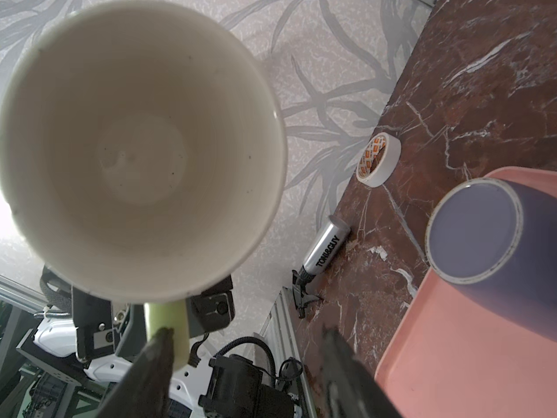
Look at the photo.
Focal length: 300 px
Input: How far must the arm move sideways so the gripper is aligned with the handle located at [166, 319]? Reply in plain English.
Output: Roughly 0.025 m left.
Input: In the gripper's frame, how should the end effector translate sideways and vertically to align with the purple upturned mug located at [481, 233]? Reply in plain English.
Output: To center the purple upturned mug located at [481, 233] on the tool axis, the gripper moves 0.161 m right and 0.036 m down.
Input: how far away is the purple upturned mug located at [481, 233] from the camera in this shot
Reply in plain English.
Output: Roughly 0.197 m.
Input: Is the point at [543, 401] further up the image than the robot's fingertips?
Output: No.
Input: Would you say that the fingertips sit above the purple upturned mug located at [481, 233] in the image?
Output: No.
